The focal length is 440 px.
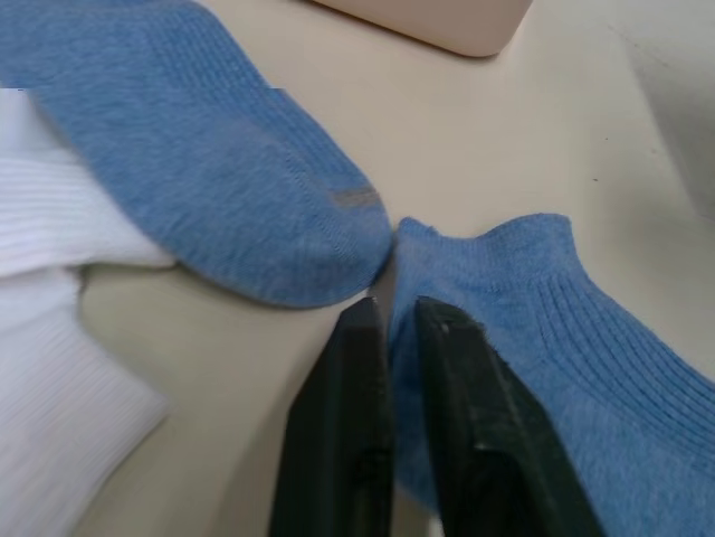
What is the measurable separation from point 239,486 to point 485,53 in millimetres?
222

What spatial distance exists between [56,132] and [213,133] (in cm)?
3.6

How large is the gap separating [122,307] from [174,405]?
27 mm

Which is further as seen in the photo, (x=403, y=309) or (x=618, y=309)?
(x=618, y=309)

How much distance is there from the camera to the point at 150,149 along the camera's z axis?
0.347ft

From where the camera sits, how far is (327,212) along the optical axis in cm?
10.8

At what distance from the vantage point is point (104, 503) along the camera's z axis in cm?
8.1

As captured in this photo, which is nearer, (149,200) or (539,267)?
(149,200)

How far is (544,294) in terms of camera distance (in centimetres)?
11.8

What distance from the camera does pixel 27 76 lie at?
0.355 ft

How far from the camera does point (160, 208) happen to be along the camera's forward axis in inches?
3.82

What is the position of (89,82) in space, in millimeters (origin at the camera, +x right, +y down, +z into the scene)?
(-69, -47, 113)

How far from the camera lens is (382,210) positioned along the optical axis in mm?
124

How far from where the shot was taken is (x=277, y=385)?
0.100 meters

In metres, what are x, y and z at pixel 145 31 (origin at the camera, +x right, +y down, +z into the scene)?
(-0.063, -0.070, 0.131)

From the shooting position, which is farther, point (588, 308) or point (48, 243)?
point (588, 308)

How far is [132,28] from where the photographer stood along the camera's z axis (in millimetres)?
129

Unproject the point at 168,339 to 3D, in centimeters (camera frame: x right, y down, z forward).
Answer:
(-4.3, 1.7, 10.1)

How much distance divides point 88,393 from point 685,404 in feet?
0.438

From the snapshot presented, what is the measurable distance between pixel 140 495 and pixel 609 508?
0.091 m
